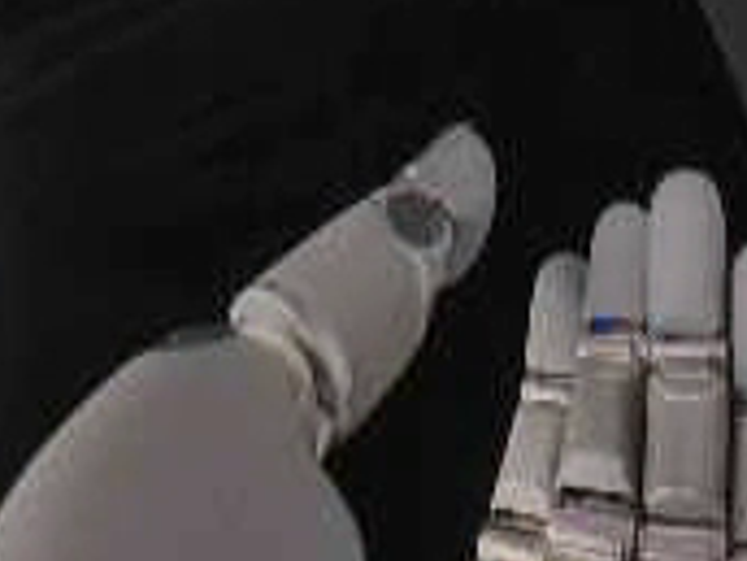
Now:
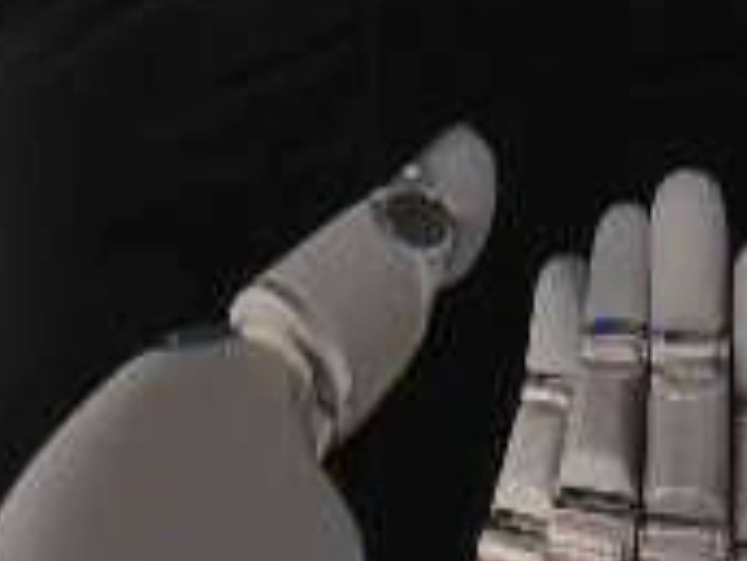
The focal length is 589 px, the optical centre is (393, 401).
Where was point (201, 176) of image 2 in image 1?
[176, 199]
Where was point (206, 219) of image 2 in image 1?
[179, 241]
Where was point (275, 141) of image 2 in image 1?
[247, 167]
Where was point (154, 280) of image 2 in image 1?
[128, 299]
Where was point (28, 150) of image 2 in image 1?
[5, 171]
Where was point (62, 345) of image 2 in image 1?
[37, 361]
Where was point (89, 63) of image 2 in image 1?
[66, 89]
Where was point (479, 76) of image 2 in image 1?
[442, 107]
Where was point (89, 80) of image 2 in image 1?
[66, 105]
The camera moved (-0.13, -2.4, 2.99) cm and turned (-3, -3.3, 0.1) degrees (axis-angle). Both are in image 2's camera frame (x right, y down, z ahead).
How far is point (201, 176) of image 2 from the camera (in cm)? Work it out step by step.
Same point in image 1: (176, 199)
Lens distortion: too large to triangulate
Estimated depth ≈ 80.3 cm
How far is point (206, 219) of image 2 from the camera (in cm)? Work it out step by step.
Same point in image 1: (179, 241)
Lens distortion: too large to triangulate
Estimated depth ≈ 77.7 cm
